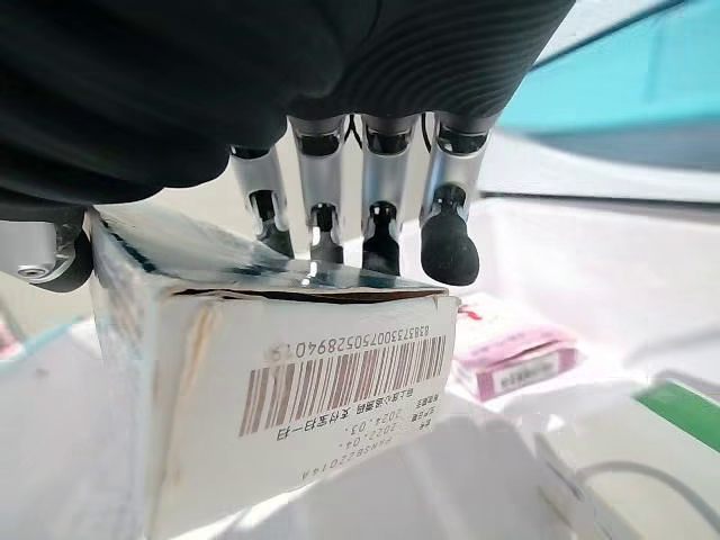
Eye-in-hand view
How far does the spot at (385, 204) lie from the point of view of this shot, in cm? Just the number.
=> 13.5
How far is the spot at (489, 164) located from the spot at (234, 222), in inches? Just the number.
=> 15.3
